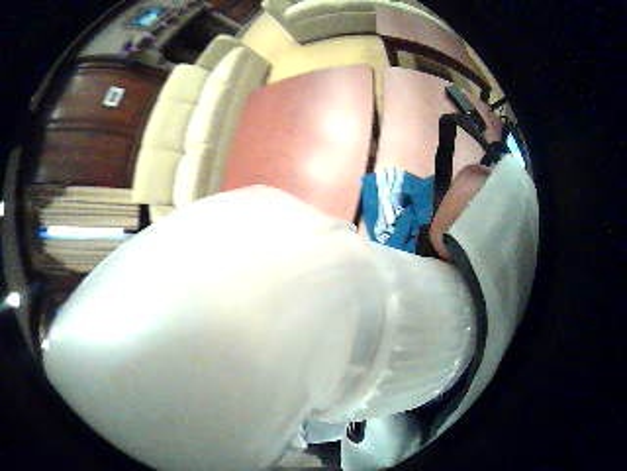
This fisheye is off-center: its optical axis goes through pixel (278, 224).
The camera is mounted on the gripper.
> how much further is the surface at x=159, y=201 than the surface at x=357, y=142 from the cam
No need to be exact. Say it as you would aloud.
Eighty-seven centimetres
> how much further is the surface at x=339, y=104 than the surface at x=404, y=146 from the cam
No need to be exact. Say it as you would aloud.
Eight centimetres
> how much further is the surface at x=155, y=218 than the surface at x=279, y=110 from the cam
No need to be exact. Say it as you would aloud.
Forty-five centimetres
